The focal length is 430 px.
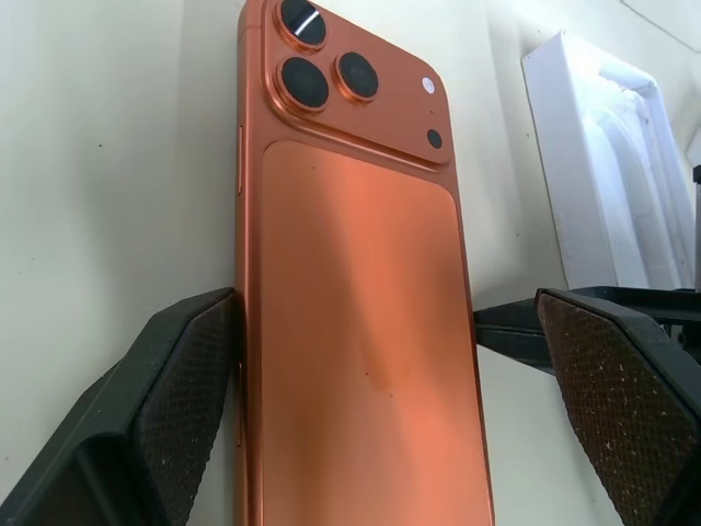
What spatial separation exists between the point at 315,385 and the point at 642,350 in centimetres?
6.1

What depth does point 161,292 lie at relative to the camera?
0.10 meters

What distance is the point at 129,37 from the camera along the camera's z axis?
0.10m

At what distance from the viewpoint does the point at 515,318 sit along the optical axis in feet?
0.41

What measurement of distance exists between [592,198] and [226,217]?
0.16 meters

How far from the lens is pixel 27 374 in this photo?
0.08 meters

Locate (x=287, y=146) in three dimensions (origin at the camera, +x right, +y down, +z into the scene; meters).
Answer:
(-0.015, -0.028, 0.102)

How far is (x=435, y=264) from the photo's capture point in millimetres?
124

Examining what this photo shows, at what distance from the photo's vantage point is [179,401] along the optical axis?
66 millimetres

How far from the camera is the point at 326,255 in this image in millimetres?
101

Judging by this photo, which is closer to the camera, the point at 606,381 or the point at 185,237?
the point at 606,381

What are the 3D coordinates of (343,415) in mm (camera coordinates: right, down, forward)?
(-2, 34, 96)

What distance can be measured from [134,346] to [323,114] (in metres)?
0.07

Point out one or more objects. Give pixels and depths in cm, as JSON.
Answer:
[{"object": "phone", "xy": [356, 284], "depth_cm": 10.5}]

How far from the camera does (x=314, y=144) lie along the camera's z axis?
107mm

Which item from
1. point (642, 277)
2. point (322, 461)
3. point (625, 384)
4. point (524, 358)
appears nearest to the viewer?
point (625, 384)

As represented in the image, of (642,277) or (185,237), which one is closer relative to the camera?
(185,237)

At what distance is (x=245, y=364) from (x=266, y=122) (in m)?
0.06
